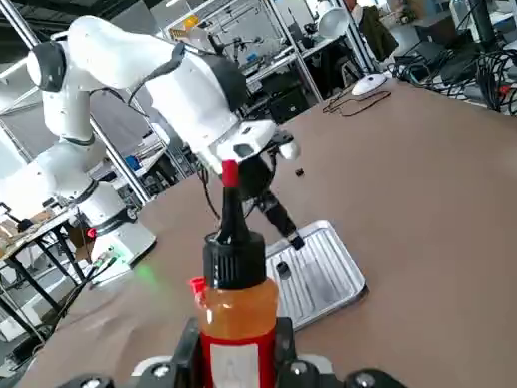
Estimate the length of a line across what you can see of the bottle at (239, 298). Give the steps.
Actual size ≈ 2.7 cm
Edges: (196, 298), (277, 298)
Size in the image = 277 - 196 = 81 px
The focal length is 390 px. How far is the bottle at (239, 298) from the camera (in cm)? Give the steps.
Depth = focal length * actual size / size in the image = 390 * 2.7 / 81 = 13.0 cm
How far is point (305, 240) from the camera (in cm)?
74.9
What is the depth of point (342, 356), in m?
0.469
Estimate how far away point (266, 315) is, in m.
0.128
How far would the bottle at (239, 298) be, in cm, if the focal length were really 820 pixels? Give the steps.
Depth = focal length * actual size / size in the image = 820 * 2.7 / 81 = 27.3 cm
